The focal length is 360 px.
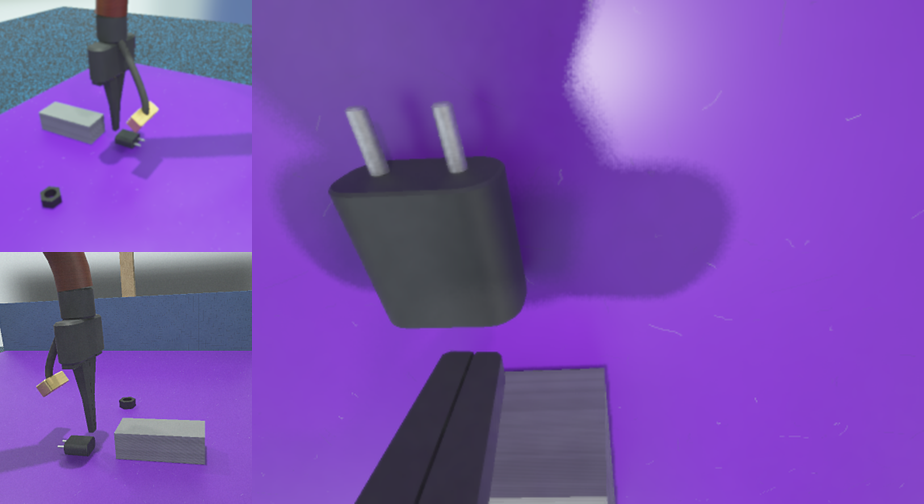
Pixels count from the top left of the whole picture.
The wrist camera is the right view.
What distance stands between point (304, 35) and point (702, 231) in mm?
109

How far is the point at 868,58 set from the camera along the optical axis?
0.08 meters

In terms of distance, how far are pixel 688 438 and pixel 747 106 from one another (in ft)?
0.48

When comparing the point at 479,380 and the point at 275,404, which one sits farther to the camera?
the point at 275,404

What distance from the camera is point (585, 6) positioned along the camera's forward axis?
3.01 inches

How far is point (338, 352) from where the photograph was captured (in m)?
0.14

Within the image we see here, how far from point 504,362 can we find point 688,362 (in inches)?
2.80

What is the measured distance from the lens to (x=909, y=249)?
108mm

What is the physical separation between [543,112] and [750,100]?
5.0 cm

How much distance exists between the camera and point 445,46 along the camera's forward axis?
3.19 inches

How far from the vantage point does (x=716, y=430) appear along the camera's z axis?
0.16 m

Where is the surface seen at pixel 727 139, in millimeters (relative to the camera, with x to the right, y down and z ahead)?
(35, -28, 91)

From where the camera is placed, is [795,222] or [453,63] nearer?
[453,63]

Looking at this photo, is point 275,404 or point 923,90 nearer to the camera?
point 923,90

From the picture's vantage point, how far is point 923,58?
0.08 meters

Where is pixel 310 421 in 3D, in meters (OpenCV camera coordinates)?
(-0.128, 0.078, 0.166)

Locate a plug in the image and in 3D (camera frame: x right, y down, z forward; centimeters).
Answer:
(433, 230), at (-3.5, -0.5, 8.1)

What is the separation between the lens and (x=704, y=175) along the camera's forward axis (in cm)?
9.7
